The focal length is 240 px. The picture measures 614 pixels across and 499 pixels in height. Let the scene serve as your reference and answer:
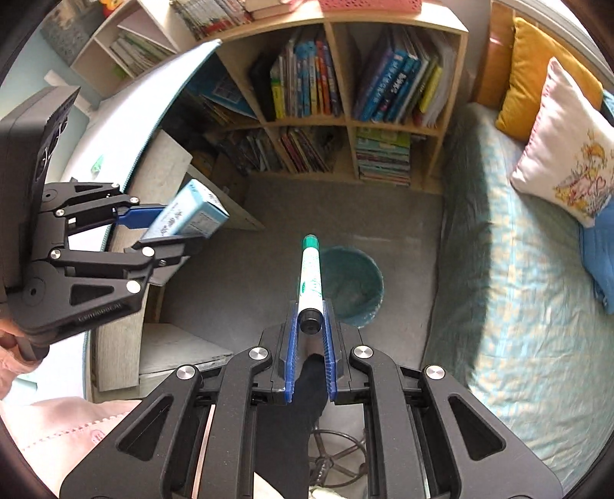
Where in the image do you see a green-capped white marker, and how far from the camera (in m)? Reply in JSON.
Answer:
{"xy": [310, 276], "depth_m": 0.132}

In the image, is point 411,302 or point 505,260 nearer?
point 505,260

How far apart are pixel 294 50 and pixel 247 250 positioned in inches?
31.74

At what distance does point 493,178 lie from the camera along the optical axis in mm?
427

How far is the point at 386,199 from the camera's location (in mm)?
930

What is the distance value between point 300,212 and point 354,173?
0.294 meters

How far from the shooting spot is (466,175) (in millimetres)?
570

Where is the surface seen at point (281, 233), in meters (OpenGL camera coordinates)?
(-0.124, 0.070, -1.002)

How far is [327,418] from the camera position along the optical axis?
2.456 ft

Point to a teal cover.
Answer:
[518,269]

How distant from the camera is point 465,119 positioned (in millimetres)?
540

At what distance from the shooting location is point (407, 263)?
0.852 m

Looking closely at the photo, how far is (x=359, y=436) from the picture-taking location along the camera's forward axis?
2.284 ft

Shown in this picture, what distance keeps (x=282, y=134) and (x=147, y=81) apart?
1.724 ft

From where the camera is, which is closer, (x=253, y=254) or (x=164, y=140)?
(x=164, y=140)

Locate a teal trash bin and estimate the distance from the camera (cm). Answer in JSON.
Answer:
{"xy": [357, 284], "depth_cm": 82.1}

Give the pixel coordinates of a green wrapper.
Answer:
(97,164)

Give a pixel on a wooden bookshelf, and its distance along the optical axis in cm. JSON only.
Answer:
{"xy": [345, 96], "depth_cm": 53.0}

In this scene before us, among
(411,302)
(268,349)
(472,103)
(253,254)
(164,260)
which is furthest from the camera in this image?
(253,254)

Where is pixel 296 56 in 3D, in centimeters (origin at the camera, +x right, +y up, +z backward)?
(-3.4, 49.0, -44.4)

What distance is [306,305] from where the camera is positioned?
10.8cm

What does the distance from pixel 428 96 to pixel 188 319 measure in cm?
127.4
